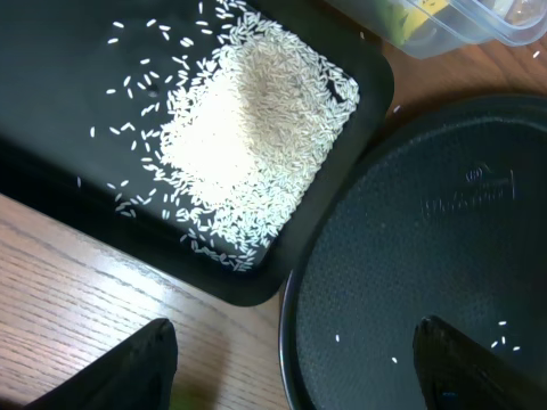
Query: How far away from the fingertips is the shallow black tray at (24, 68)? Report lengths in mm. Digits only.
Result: 248
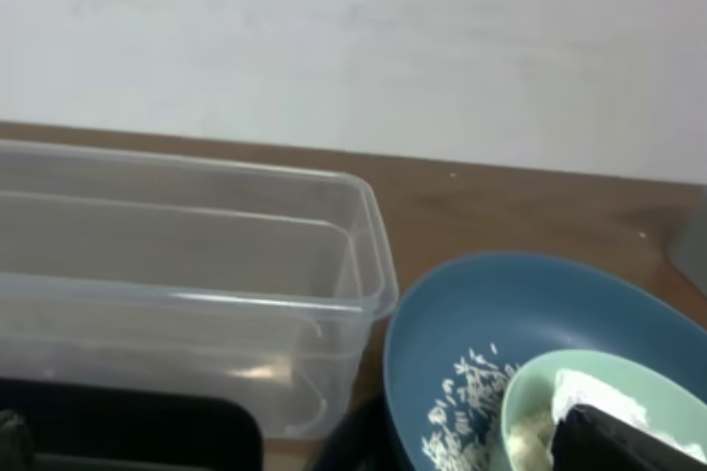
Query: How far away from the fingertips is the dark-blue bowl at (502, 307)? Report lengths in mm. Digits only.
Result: 272
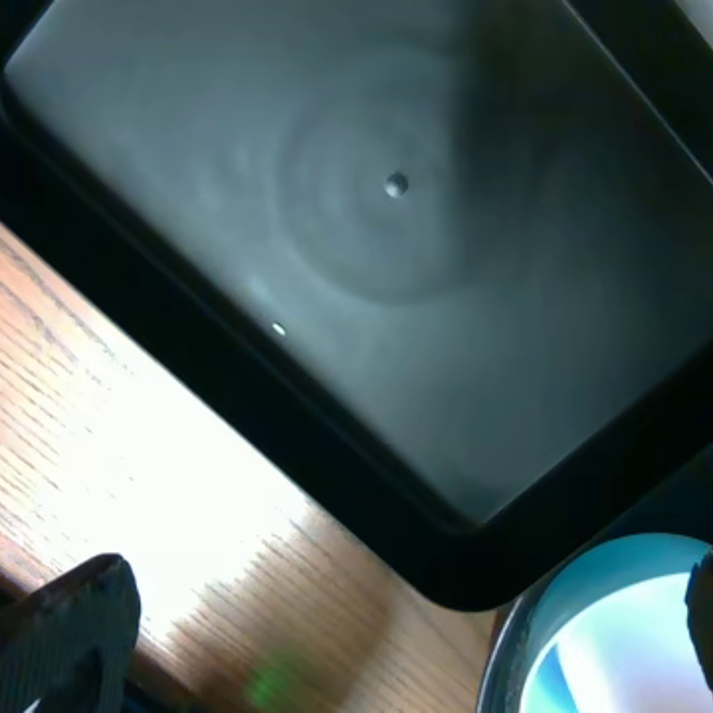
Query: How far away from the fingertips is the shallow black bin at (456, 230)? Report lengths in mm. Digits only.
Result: 164
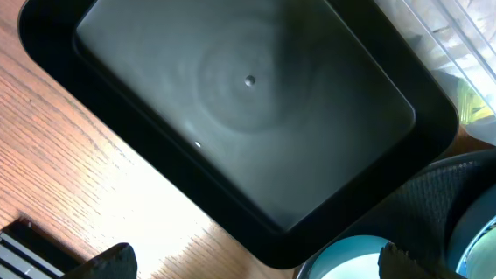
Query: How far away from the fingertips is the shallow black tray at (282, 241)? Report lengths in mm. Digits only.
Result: 178
